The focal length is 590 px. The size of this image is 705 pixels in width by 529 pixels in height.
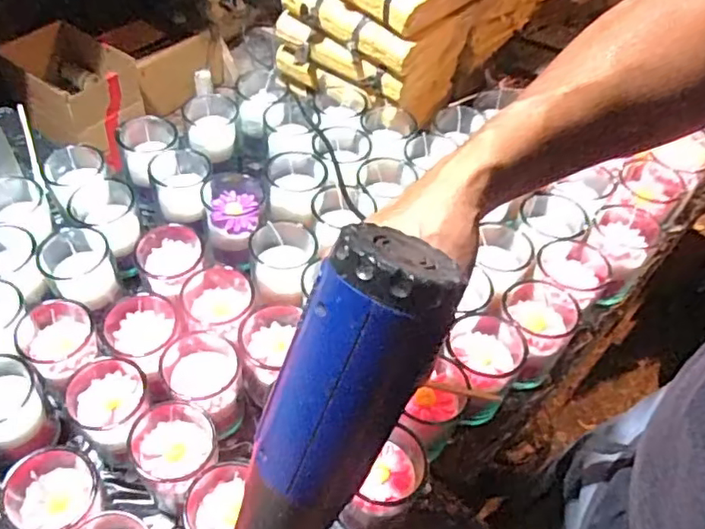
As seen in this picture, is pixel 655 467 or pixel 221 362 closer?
pixel 655 467

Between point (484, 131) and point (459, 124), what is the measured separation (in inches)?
16.78

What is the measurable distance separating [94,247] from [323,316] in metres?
0.42

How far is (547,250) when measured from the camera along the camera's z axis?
25.58 inches

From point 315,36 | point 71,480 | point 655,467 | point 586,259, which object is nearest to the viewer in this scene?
point 655,467

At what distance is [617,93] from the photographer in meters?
0.38

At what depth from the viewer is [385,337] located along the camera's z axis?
0.28 m

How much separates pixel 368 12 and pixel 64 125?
1.09 metres

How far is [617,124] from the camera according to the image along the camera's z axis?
1.289ft

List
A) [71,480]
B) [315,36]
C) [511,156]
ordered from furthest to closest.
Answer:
[315,36]
[71,480]
[511,156]

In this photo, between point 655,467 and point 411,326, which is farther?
point 655,467

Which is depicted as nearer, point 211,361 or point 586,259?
point 211,361

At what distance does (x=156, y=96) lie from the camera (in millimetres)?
1816

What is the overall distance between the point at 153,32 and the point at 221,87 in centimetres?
26.8

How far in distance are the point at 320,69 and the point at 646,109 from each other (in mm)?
513

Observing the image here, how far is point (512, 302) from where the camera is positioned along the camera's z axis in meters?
0.61

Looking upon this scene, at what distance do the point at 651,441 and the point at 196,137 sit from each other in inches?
23.17

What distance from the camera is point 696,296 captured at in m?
1.48

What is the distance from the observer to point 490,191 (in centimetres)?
36.7

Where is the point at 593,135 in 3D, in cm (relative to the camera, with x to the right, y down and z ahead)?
(14.8, -7.9, 39.3)

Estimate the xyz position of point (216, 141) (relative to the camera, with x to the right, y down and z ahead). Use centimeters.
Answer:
(-17.4, -15.3, 73.9)

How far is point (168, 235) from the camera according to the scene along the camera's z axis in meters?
0.60

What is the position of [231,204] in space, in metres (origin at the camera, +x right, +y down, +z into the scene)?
(-0.138, -0.066, 0.656)
